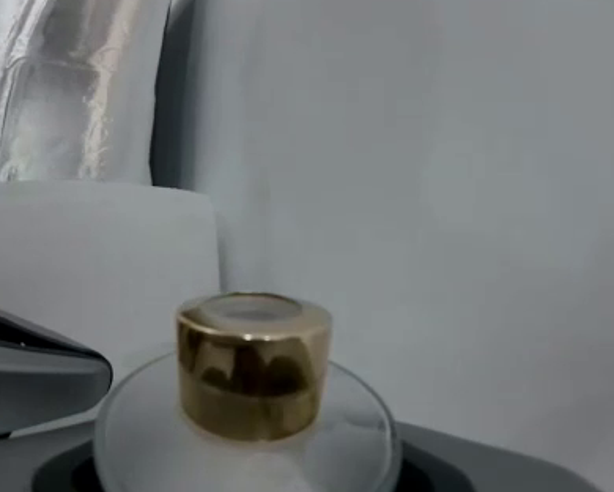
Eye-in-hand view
<question>How far into the scene is the point at (236, 188), counting from the camera?</question>
<answer>23.9cm</answer>
<question>the point at (129, 201) or the point at (424, 144) nearer to camera</question>
<answer>the point at (424, 144)</answer>
<question>Which is closest to the camera between the point at (202, 87) and the point at (125, 314)?</question>
<answer>the point at (125, 314)</answer>
